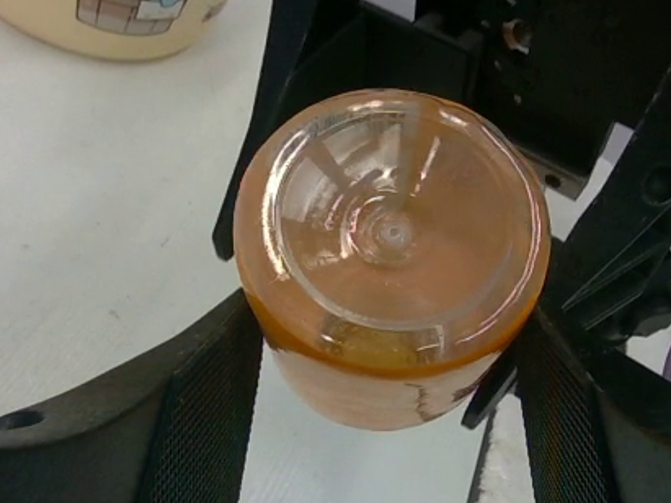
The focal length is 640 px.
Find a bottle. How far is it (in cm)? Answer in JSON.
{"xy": [394, 234], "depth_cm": 12.2}
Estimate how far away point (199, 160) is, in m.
0.480
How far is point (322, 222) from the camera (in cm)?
12.1
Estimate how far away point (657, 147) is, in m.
0.147
